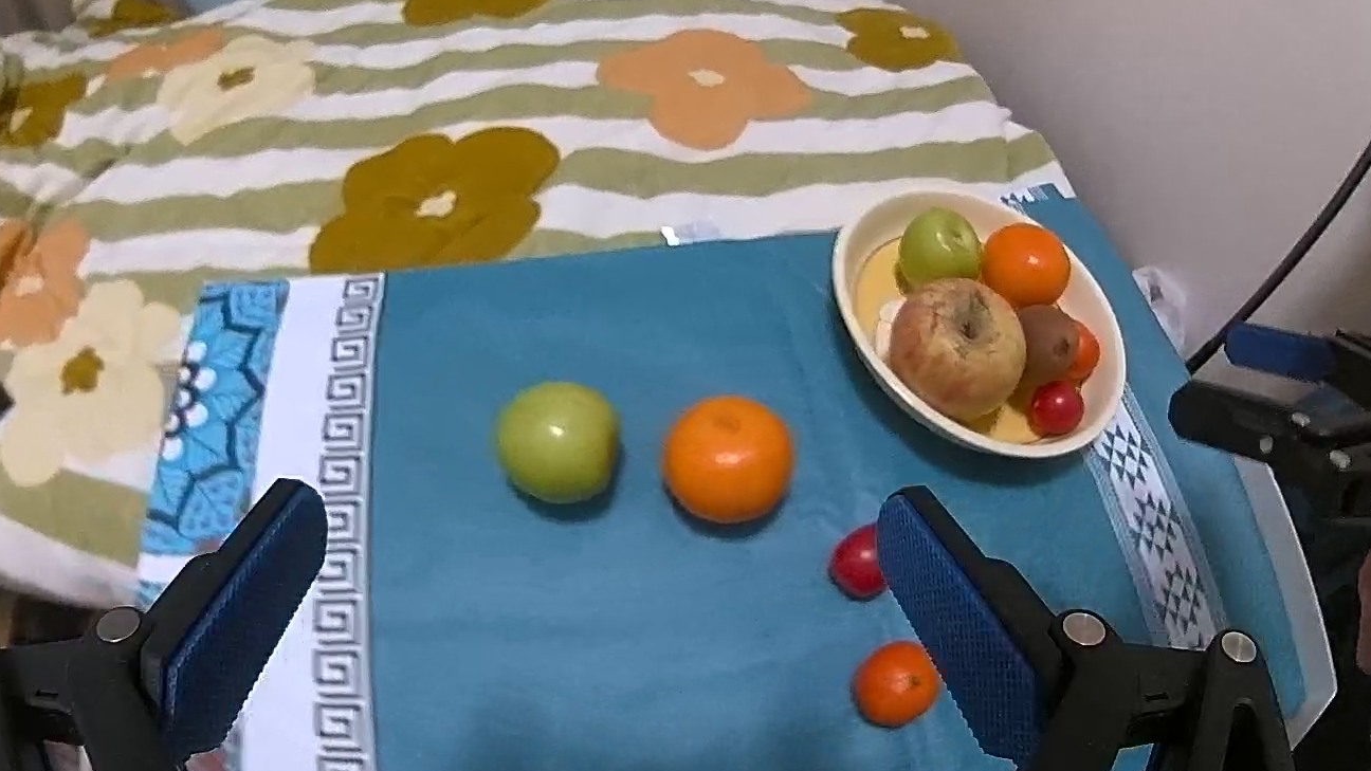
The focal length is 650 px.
The span of the small green apple at (x=558, y=434) from edge to edge is 51mm.
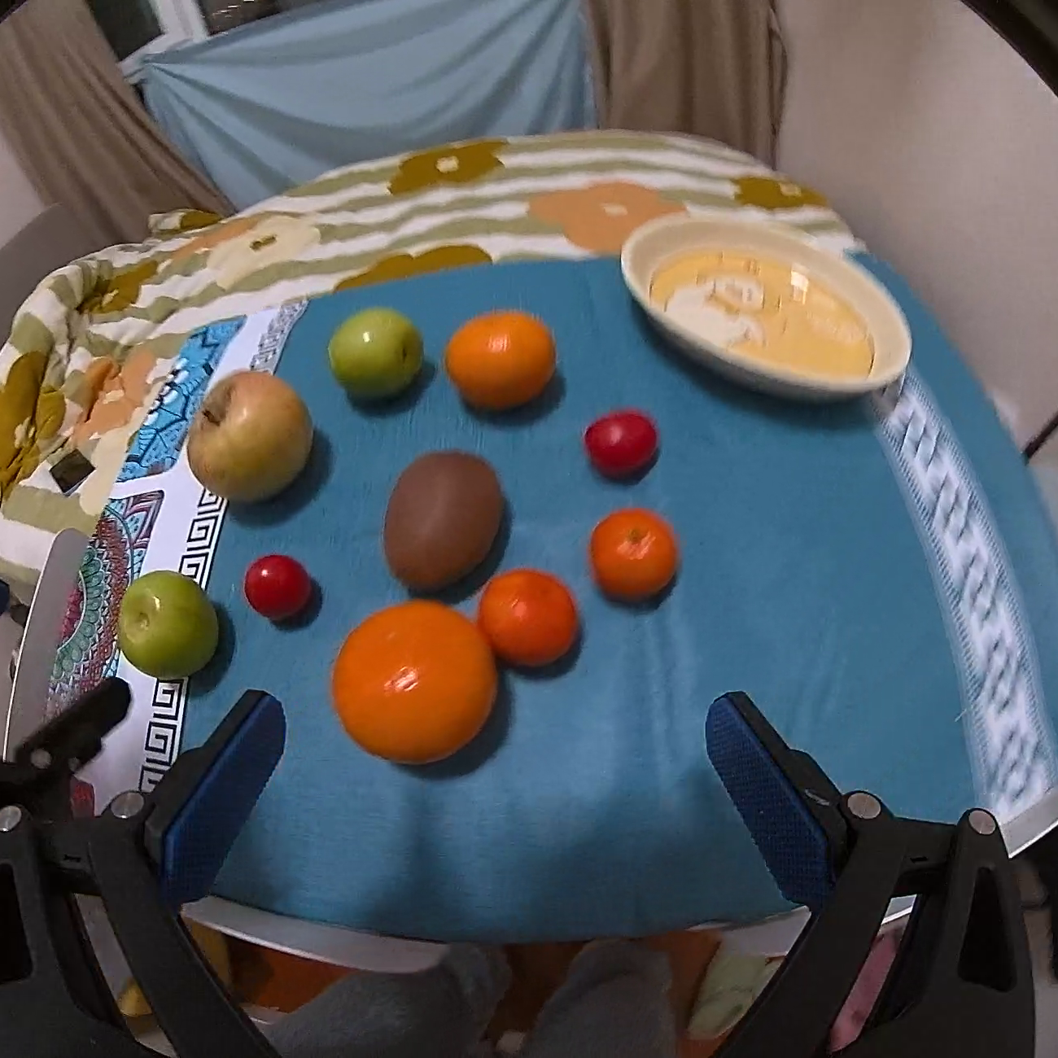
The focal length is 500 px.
The span of the orange at (x=417, y=666) from edge to edge is 57mm.
